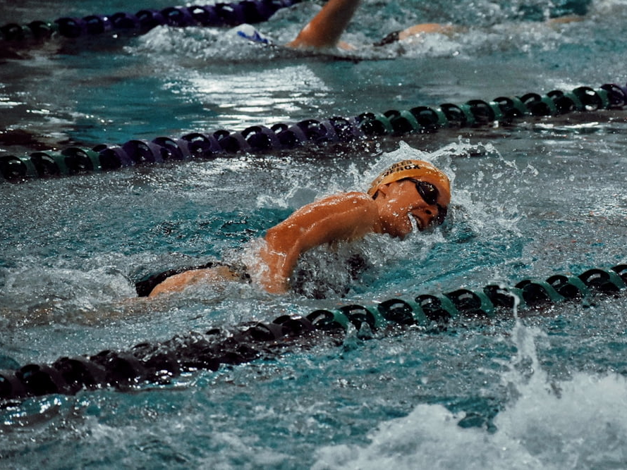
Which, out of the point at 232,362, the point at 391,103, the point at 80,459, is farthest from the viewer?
the point at 391,103

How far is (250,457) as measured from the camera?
4.48 metres

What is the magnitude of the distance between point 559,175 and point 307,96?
124 inches

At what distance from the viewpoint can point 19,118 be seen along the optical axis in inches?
416

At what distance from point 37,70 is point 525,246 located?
20.5ft

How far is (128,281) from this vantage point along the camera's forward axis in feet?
20.9

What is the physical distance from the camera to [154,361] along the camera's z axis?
5239mm

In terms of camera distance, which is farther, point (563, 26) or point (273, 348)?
point (563, 26)

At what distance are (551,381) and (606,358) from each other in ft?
1.14

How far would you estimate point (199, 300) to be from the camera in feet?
19.5

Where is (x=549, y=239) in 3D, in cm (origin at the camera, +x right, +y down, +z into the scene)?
(97, 2, 739)

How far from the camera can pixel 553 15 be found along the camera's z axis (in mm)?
17027

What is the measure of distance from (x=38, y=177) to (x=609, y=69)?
5.75 metres

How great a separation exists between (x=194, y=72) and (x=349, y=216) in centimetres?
688

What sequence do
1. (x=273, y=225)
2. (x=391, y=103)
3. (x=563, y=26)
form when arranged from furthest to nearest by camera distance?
1. (x=563, y=26)
2. (x=391, y=103)
3. (x=273, y=225)

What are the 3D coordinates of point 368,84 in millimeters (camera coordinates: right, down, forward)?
(382, -1049, 12507)

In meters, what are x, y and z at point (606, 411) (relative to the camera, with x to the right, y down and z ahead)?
(0.80, 0.48, 4.92)

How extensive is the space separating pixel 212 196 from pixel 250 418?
3.72m

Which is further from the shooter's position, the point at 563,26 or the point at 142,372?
the point at 563,26

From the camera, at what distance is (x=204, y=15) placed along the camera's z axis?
620 inches

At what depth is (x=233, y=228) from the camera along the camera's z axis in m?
7.69

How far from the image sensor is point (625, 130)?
10583 mm

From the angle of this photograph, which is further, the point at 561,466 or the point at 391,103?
the point at 391,103
